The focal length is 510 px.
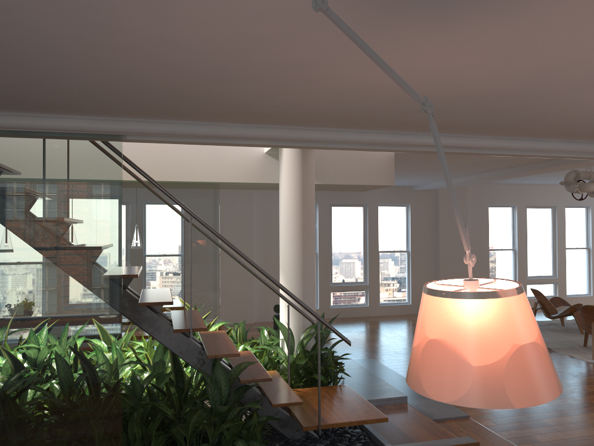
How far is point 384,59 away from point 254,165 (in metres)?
3.61

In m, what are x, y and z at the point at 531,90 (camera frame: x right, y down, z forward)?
(0.99, -0.56, 2.16)

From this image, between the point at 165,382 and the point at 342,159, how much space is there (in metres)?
3.00

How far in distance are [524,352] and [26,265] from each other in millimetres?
2402

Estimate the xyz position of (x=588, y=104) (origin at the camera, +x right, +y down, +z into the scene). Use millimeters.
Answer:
(1366, -556, 2411)

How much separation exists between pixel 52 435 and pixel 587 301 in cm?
1251

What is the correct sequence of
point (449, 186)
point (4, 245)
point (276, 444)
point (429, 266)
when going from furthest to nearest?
point (429, 266) → point (276, 444) → point (4, 245) → point (449, 186)

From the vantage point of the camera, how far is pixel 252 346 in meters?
5.49

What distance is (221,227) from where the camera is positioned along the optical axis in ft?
32.2

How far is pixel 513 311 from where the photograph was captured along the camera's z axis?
3.69 ft

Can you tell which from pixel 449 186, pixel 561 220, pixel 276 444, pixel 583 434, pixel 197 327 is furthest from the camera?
pixel 561 220

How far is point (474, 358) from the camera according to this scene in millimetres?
1106

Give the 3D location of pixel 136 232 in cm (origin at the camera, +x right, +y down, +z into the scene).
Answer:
(-160, 9, 512)

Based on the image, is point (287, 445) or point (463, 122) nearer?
point (463, 122)

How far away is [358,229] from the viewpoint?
10750 mm

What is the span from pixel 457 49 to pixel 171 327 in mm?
2419

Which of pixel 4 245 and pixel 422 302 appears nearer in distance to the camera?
pixel 422 302

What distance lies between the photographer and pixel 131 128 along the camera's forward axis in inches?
105

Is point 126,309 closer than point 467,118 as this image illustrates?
No

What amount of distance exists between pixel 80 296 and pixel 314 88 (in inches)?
63.9

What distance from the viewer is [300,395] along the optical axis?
386 cm

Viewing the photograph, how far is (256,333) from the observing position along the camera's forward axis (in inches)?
354

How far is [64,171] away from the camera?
105 inches
